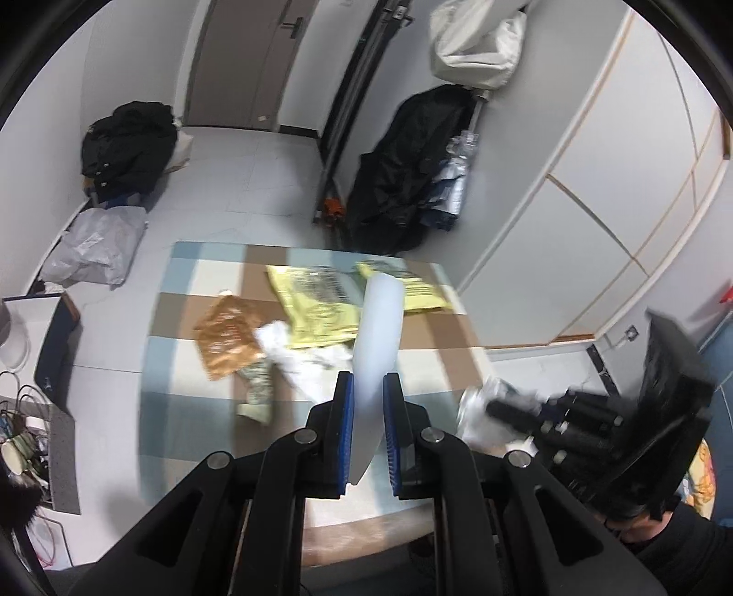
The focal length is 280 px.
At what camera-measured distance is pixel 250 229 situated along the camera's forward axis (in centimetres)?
107.1

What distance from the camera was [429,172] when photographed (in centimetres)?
52.9

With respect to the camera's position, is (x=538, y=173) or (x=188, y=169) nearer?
(x=538, y=173)

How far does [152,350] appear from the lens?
0.231 meters

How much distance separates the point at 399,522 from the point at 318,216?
117.9cm

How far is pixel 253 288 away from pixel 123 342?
0.613 metres

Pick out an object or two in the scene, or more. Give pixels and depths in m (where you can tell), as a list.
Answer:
- black sleeve (687, 546)
- translucent white plastic tube (378, 339): 0.134 m

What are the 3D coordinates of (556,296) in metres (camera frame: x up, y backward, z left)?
(0.052, -0.756, -0.615)

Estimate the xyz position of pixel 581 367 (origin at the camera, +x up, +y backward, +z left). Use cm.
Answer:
(-33.8, -133.1, -131.8)

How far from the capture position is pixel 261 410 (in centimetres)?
22.7

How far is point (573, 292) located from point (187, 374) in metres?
1.050

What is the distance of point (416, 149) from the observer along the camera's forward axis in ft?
1.626

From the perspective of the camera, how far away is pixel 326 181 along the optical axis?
1.076 meters

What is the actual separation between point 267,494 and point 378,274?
116 millimetres

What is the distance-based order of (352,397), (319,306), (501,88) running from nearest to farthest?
(352,397) → (319,306) → (501,88)

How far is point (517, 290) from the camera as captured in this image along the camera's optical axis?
66.3 centimetres

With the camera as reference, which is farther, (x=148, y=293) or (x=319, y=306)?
(x=148, y=293)

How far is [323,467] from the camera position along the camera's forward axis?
6.8 cm
